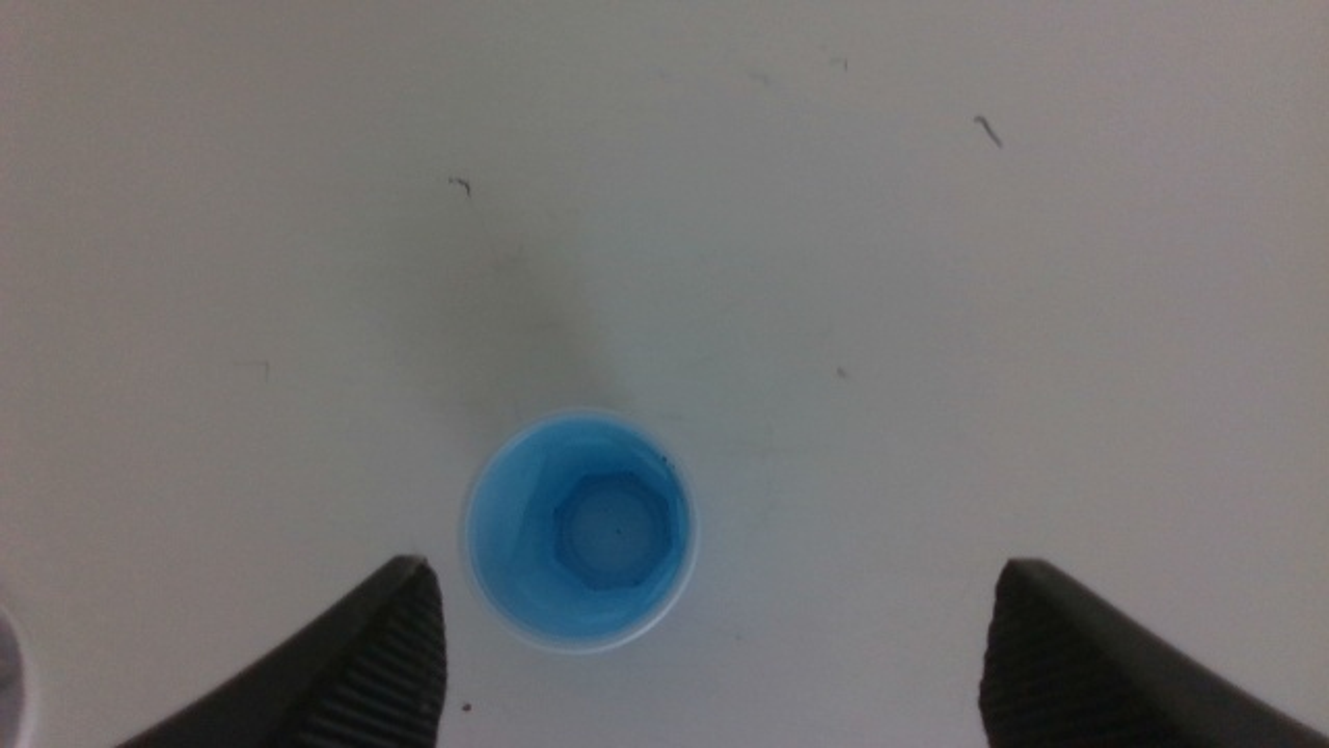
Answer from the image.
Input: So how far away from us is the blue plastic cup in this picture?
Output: About 35.3cm.
